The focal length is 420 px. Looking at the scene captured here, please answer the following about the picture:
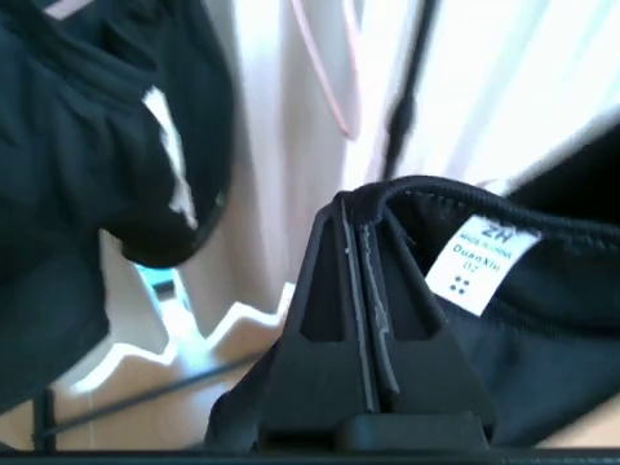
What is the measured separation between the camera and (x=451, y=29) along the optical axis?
0.734 m

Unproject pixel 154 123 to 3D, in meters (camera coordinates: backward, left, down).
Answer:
(-0.365, 0.133, -0.094)

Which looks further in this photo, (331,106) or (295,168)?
(295,168)

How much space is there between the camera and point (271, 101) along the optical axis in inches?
29.17

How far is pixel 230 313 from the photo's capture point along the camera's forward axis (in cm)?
122.2

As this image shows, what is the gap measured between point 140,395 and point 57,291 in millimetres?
774

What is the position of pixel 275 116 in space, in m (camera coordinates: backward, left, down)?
(-0.773, 0.061, -0.212)

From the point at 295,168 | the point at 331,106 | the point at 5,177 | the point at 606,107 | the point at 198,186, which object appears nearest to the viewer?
the point at 5,177

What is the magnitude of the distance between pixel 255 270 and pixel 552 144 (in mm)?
865

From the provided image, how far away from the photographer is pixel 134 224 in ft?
1.615

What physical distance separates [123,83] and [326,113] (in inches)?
20.06

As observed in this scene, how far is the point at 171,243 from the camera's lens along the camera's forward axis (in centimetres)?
60.0

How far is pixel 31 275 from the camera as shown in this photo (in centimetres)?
40.5

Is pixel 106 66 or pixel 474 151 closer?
pixel 106 66

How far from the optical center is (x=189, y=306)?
3.386 feet

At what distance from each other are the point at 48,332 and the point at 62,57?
27.9cm

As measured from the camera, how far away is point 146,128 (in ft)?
1.184

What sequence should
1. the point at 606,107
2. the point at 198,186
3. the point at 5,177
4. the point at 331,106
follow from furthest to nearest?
the point at 606,107, the point at 331,106, the point at 198,186, the point at 5,177

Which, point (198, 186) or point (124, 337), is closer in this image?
point (198, 186)

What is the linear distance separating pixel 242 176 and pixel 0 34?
51.6 centimetres

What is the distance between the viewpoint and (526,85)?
0.907 meters

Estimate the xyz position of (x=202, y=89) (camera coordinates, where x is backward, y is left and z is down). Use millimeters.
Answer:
(-569, 144, -192)

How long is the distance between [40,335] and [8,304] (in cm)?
5.7
